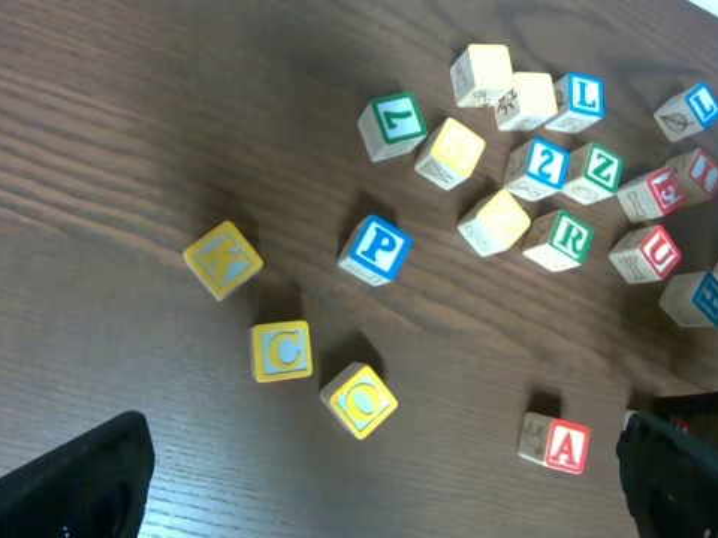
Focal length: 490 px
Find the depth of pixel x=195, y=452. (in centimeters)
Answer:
The depth is 27.0 centimeters.
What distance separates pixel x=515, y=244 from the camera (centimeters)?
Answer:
34.0 centimeters from the camera.
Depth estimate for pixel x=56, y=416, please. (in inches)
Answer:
It's roughly 10.1 inches from the lens.
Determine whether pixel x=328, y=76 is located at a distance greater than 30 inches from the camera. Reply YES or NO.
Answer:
NO
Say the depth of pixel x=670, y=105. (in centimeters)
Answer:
It's about 37.9 centimeters away.
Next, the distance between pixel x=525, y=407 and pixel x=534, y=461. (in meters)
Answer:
approx 0.036 meters
